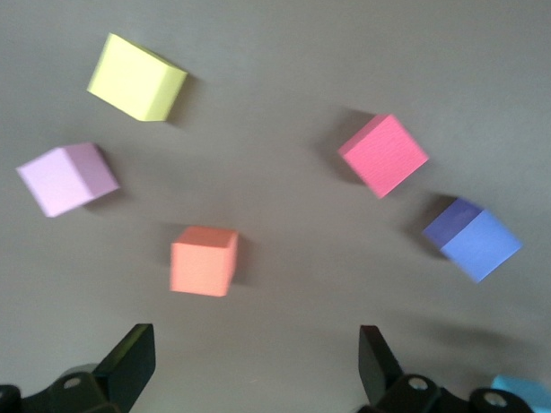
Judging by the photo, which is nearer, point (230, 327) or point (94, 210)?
point (94, 210)

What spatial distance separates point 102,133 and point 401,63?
35.7cm

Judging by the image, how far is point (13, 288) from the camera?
49.0 centimetres

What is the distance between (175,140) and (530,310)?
50.2cm

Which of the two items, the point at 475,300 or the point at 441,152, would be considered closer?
the point at 441,152

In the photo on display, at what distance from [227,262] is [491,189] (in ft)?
1.058

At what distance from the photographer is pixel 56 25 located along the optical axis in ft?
1.298

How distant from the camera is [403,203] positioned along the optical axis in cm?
42.0

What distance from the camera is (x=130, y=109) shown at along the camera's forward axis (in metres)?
0.353

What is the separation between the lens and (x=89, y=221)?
0.455 meters

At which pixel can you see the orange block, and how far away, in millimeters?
(205,261), 388 millimeters

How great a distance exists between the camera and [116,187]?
0.434m

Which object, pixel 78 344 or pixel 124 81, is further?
pixel 78 344

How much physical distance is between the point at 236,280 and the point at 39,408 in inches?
14.39

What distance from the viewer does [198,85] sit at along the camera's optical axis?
40.2cm

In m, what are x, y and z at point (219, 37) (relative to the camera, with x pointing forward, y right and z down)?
(0.387, -0.062, -0.187)

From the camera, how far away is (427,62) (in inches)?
14.90

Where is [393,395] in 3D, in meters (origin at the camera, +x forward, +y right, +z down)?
(0.098, 0.034, 0.055)
